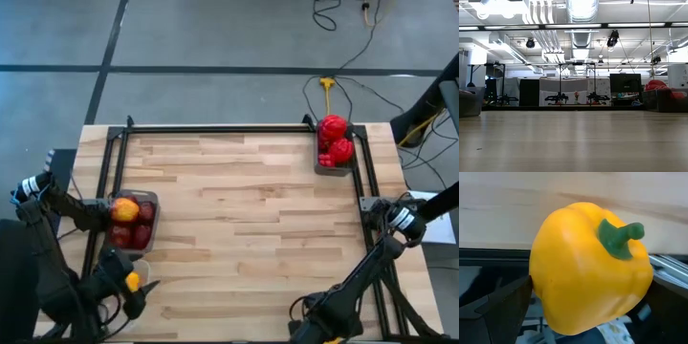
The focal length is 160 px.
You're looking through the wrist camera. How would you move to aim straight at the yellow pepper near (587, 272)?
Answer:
0.006 m left and 0.024 m up
